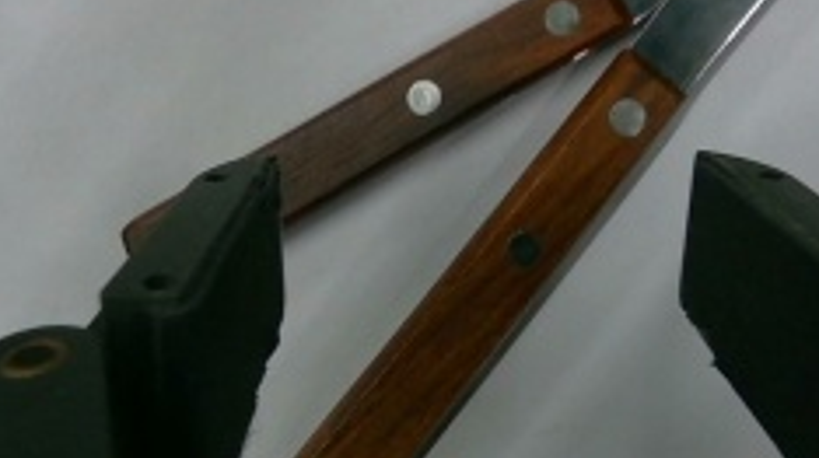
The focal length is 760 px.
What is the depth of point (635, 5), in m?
0.129
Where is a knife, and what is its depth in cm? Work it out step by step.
Position in the image: (362, 452)
Endpoints: (592, 92), (655, 142)
Size in pixels = √((655 - 592)² + (142 - 92)²) = 80 px
Physical size ≈ 1.3 cm
Depth = focal length × physical size / size in pixels = 760 × 1.3 / 80 = 12.3 cm
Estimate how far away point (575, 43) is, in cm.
12.9
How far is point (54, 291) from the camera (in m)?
0.147
